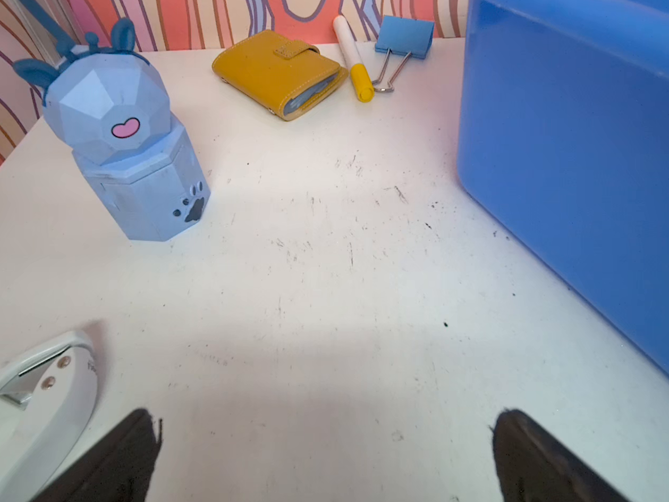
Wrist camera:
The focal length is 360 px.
Prompt: i need the depth for the surface at column 212, row 211
I need it in centimetres. Digits only.
Response: 23.6

Prompt: is the camera less than 10cm away from the surface at column 19, row 453
Response: no

Prompt: Any idea how far the surface at column 493, row 383 is from the surface at column 329, row 430, in centimetres? Digits only.
Response: 7.8

Prompt: Calculate the distance from the surface at column 212, row 211 to the surface at column 530, row 108. I need it in centimetres. Digits only.
Response: 18.9

Prompt: From this vantage point, how far off is the surface at column 256, row 104, in centimetres? Digits only.
Response: 30.4

